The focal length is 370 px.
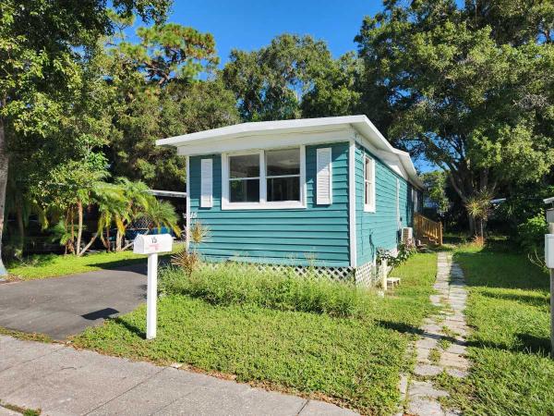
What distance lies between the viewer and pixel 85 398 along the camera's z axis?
3102mm

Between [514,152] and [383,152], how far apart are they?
22.5 ft

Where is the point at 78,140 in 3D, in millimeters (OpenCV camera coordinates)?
(-4893, -1677, 9211)

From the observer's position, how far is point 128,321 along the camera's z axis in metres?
5.11

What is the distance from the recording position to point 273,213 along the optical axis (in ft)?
23.6

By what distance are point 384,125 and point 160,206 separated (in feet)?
38.0

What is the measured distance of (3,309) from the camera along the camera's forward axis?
587cm

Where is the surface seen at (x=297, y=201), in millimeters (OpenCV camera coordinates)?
(389, -112, 6984)

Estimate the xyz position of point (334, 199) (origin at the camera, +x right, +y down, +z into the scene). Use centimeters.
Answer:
(103, -16, 666)

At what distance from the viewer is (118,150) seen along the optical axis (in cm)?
1956

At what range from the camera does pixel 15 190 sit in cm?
952

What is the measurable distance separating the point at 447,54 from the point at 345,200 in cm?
1038

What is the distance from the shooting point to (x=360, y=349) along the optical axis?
3.94m

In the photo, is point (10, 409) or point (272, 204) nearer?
point (10, 409)

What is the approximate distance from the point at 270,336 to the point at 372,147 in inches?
200

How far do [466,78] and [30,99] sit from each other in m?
13.8

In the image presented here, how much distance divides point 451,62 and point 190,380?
601 inches

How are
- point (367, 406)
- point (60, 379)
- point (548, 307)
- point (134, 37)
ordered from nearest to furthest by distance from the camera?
1. point (367, 406)
2. point (60, 379)
3. point (548, 307)
4. point (134, 37)

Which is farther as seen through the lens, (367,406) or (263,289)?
(263,289)

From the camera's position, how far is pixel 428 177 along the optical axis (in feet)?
115

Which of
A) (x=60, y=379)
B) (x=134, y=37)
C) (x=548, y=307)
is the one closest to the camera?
(x=60, y=379)

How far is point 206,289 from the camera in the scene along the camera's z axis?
6.02 metres
